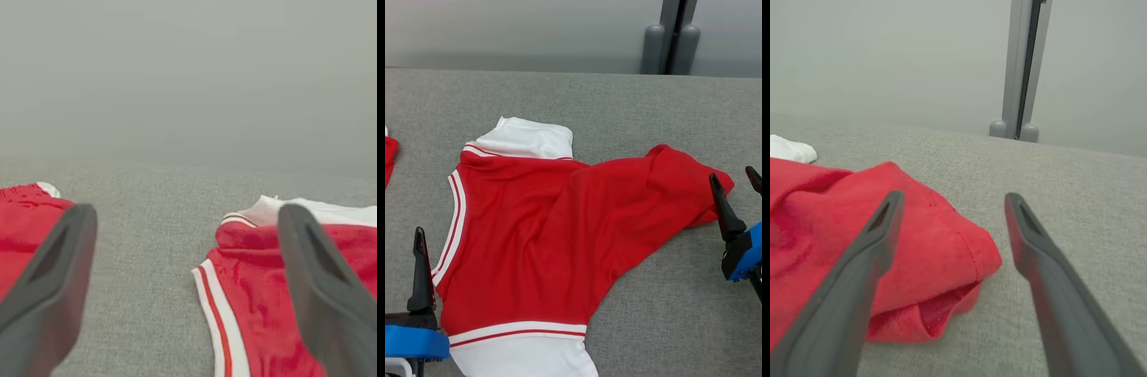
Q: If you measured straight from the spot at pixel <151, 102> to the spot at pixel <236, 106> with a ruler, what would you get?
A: 12.7 centimeters.
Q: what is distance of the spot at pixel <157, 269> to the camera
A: 28.9 centimeters.
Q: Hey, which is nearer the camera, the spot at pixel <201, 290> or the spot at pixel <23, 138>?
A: The spot at pixel <201, 290>.
